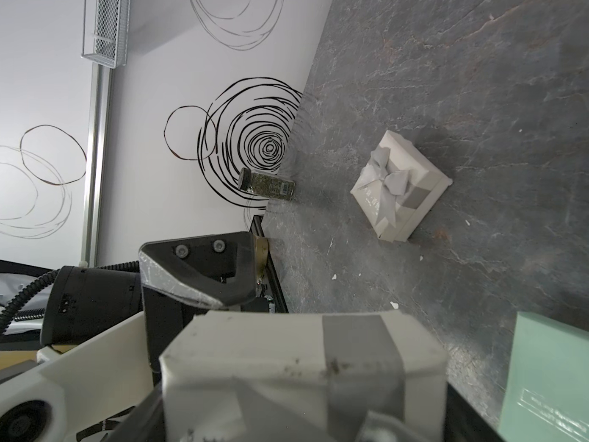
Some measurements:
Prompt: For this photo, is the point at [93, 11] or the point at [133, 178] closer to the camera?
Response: point at [93, 11]

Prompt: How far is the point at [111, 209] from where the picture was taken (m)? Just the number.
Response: 0.691

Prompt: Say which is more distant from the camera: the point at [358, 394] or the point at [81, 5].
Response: point at [81, 5]

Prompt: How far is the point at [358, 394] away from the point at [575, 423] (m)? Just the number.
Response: 0.146

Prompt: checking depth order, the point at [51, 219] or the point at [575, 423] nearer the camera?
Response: point at [575, 423]

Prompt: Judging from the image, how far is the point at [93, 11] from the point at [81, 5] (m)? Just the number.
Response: 0.094

